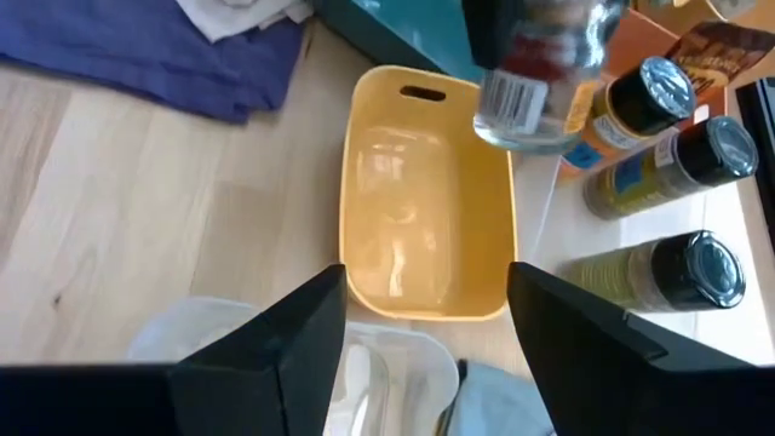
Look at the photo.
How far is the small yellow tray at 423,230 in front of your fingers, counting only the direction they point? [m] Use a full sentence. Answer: The gripper's remaining advance to be level with the small yellow tray at 423,230 is 0.167m.
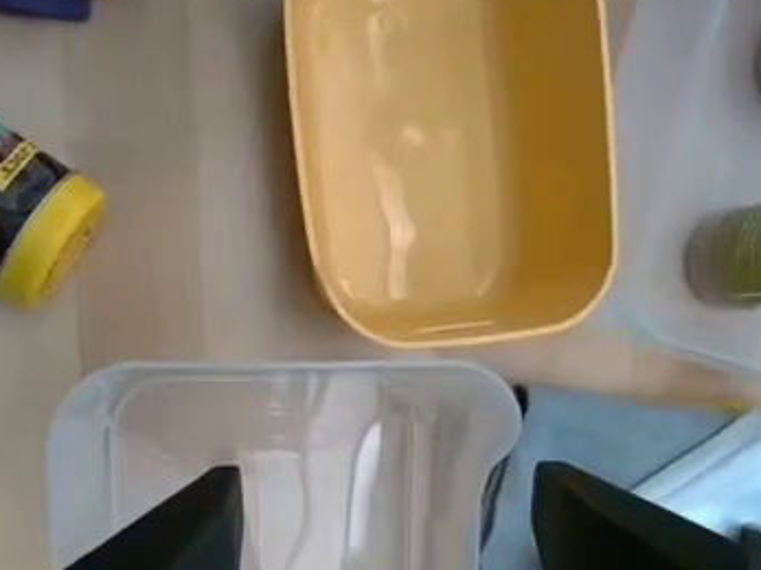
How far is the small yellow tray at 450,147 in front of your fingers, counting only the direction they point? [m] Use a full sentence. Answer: The gripper's remaining advance to be level with the small yellow tray at 450,147 is 0.208m.
